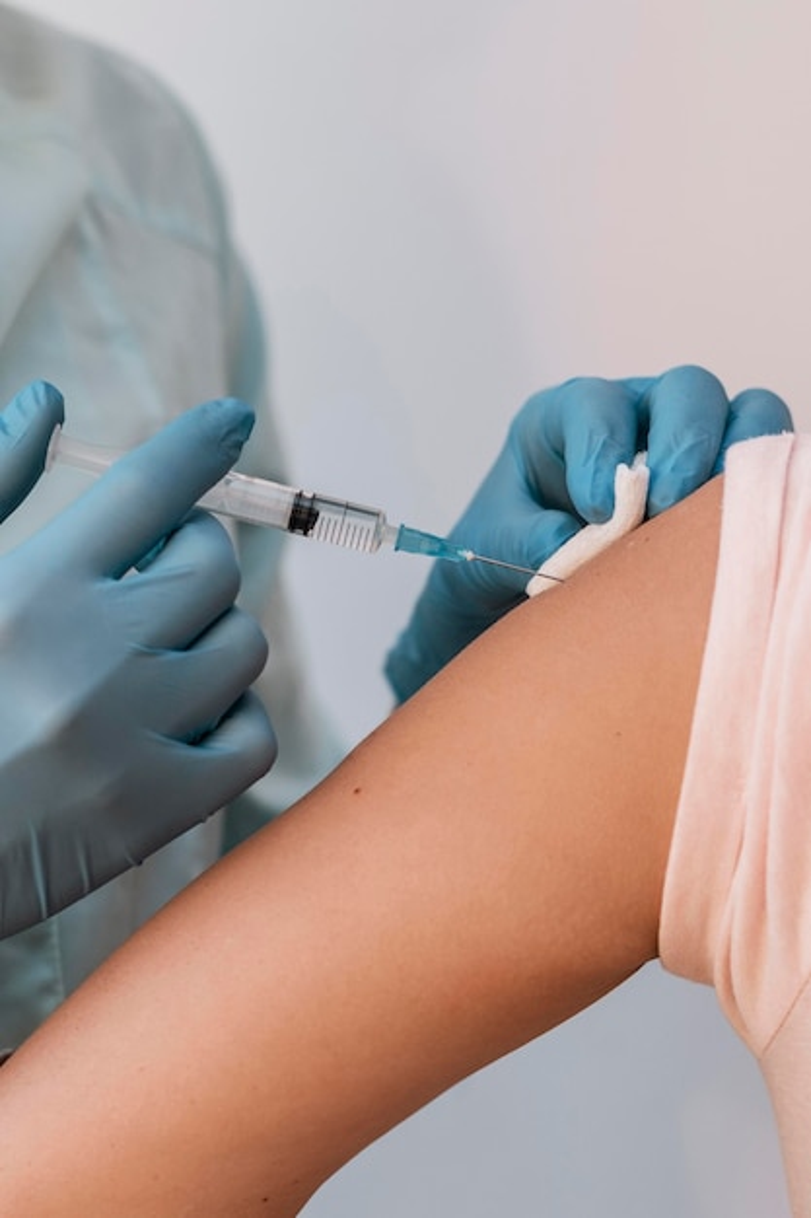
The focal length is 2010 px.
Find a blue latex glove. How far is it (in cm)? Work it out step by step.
Position in the image: (572, 491)
Edges: (386, 666), (716, 378)
Apparent size = sqrt((716 - 386)**2 + (666 - 378)**2) = 438 px
True size ~ 12.6 cm
Depth = focal length * true size / apparent size = 2010 * 12.6 / 438 = 57.8 cm
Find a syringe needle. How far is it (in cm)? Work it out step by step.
Position in the image: (510, 567)
Edges: (463, 551), (563, 580)
Apparent size = sqrt((563 - 463)**2 + (580 - 551)**2) = 104 px
True size ~ 2.7 cm
Depth = focal length * true size / apparent size = 2010 * 2.7 / 104 = 52.2 cm
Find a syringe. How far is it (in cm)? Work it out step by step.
Position in the image: (290, 510)
Edges: (49, 448), (531, 573)
Apparent size = sqrt((531 - 49)**2 + (573 - 448)**2) = 498 px
True size ~ 13.1 cm
Depth = focal length * true size / apparent size = 2010 * 13.1 / 498 = 52.9 cm
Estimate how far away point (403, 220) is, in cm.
75.0
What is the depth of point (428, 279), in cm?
75.5
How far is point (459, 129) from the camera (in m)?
0.738
